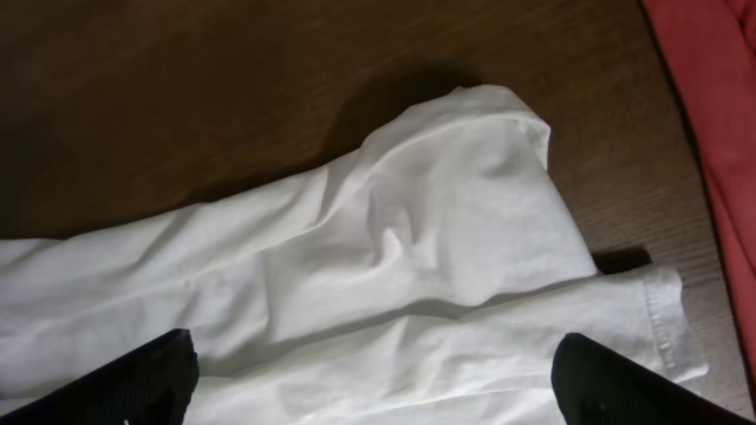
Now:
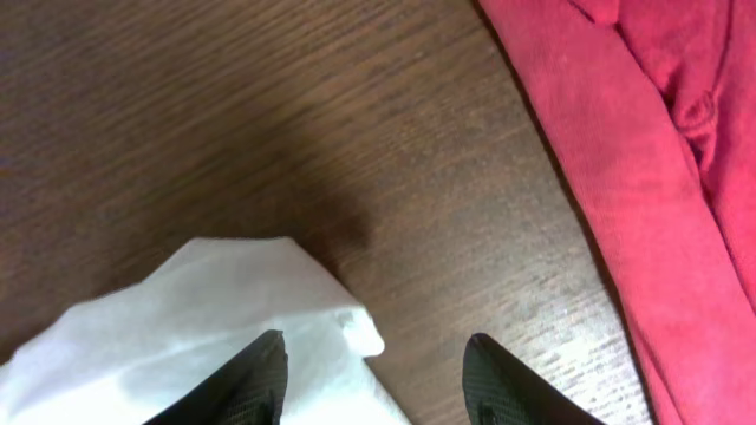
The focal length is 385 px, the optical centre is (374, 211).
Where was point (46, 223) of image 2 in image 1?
[357, 86]
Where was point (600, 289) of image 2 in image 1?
[685, 146]
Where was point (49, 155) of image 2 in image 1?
[365, 47]
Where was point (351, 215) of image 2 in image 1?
[534, 90]
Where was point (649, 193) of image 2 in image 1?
[723, 80]
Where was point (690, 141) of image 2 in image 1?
[755, 50]
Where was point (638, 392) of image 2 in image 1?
[706, 217]
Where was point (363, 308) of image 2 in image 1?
[549, 129]
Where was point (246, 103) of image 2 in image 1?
[480, 22]
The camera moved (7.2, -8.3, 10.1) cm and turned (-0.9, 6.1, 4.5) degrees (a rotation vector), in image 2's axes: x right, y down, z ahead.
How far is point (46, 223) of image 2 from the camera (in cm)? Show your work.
In image 1: (357, 86)
Lens distortion: small
Corrected for the turn = (357, 86) rotated by (0.9, -6.1, -4.5) degrees = (305, 81)
Disparity in x = 305 - 46 = 259 px
Pixels from centre = 305 - 374 = -69 px
Depth = (focal length · move right - pixels from centre · move ahead) / disparity = (385 · 7.2 - (-69) · 10.1) / 259 = (2772 - (-696.9)) / 259 = 3468.9 / 259 = 13.4 cm
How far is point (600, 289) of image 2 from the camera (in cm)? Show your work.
In image 1: (685, 146)
Lens distortion: small
Corrected for the turn = (685, 146) rotated by (0.9, -6.1, -4.5) degrees = (618, 124)
Disparity in y = 124 - 289 = -165 px
Pixels from centre = 124 - 211 = -87 px
Depth = (focal length · move down - pixels from centre · move ahead) / disparity = (385 · (-8.3) - (-87) · 10.1) / (-165) = (-3195.5 - (-878.7)) / (-165) = -2316.8 / (-165) = 14.0 cm
